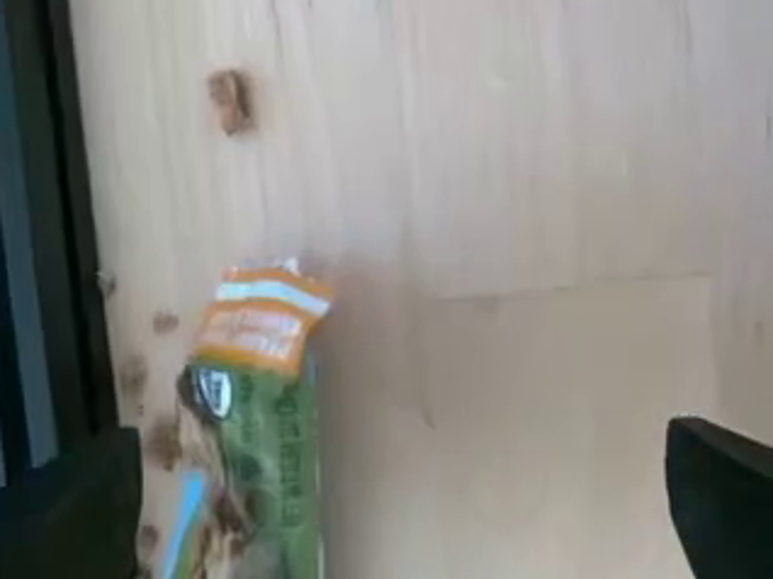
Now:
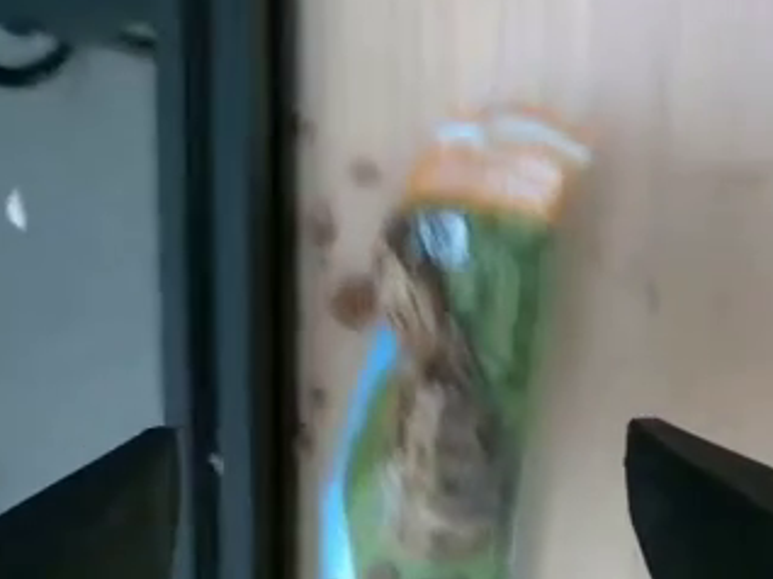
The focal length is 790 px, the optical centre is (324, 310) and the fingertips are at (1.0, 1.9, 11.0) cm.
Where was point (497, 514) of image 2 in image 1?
out of view
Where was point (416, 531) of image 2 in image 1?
out of view
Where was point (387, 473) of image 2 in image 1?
out of view
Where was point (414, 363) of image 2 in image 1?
[209, 505]
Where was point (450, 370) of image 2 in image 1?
[235, 514]
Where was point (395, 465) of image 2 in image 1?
out of view
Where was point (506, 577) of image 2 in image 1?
out of view
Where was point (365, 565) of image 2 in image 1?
out of view
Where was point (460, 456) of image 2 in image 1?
out of view
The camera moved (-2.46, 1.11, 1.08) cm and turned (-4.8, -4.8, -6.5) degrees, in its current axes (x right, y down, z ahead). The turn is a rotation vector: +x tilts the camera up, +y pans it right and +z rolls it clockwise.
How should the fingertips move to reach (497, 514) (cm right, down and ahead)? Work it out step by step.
Match in image 1: out of view, so can't triangulate
Estimated depth: about 11.8 cm
Right of the camera = (x - centre x) * depth / focal length = (497 - 324) * 11.8 / 790 = 2.6 cm
Down from the camera = (y - centre y) * depth / focal length = (514 - 310) * 11.8 / 790 = 3.0 cm
Offset = (right, down, depth) - fingertips = (2.6, 3.0, 11.8) - (1.0, 1.9, 11.0) = (1.6, 1.1, 0.8) cm
Between the fingers? maybe
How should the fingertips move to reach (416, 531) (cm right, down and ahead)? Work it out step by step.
Match in image 1: out of view, so can't triangulate
Estimated depth: about 12.1 cm
Right of the camera = (x - centre x) * depth / focal length = (416 - 324) * 12.1 / 790 = 1.4 cm
Down from the camera = (y - centre y) * depth / focal length = (531 - 310) * 12.1 / 790 = 3.4 cm
Offset = (right, down, depth) - fingertips = (1.4, 3.4, 12.1) - (1.0, 1.9, 11.0) = (0.4, 1.5, 1.1) cm
Between the fingers? maybe
